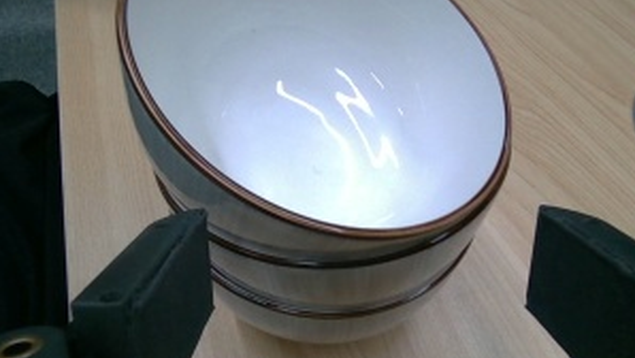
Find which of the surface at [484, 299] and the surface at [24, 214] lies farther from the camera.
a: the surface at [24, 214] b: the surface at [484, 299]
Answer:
a
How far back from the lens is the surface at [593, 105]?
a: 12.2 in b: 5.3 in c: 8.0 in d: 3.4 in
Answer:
a
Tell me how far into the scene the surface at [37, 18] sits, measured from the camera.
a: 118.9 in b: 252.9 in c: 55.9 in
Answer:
c
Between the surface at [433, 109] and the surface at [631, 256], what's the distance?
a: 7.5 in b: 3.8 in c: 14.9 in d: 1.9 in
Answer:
b
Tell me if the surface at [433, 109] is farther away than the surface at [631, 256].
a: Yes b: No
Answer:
a
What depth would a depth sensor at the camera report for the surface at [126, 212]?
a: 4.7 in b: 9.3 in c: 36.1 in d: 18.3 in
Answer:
b
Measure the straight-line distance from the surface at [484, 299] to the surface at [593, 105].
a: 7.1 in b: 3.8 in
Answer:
a
